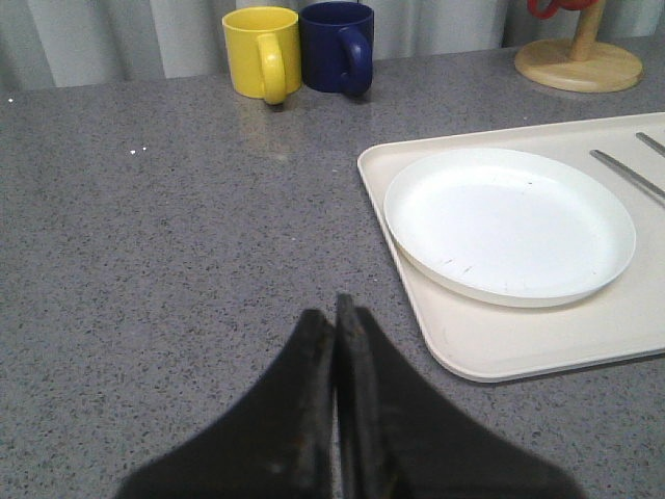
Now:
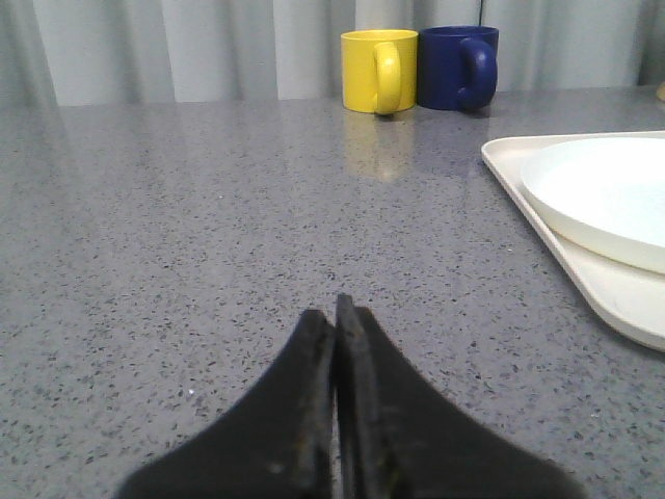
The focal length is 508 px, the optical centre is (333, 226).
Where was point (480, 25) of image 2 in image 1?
[358, 2]
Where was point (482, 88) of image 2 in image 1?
[361, 78]
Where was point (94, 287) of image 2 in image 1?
[26, 363]
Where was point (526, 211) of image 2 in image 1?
[387, 241]
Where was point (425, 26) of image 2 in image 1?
[305, 2]
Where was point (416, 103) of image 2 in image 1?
[302, 83]
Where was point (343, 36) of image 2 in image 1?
[225, 23]
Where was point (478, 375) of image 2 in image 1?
hidden
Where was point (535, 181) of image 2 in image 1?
[398, 201]
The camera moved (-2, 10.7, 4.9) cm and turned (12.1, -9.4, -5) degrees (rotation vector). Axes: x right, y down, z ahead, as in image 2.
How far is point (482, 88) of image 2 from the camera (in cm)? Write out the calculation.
Match in image 1: (361, 78)
Lens distortion: small
Corrected for the turn = (361, 78) rotated by (-12.1, 9.4, 5) degrees = (452, 194)
Disparity in y = 194 - 88 = 106 px
Pixels from centre = 194 - 226 = -32 px
Depth = (focal length * move down - pixels from centre * move ahead) / disparity = (508 * 10.7 - (-32) * 4.9) / 106 = (5435.6 - (-156.8)) / 106 = 5592.4 / 106 = 52.8 cm
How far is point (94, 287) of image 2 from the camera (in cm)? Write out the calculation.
Match in image 1: (26, 363)
Lens distortion: small
Corrected for the turn = (26, 363) rotated by (-12.1, 9.4, 5) degrees = (98, 445)
Disparity in y = 445 - 287 = 158 px
Pixels from centre = 445 - 226 = 219 px
Depth = (focal length * move down - pixels from centre * move ahead) / disparity = (508 * 10.7 - 219 * 4.9) / 158 = (5435.6 - 1073.1) / 158 = 4362.5 / 158 = 27.6 cm
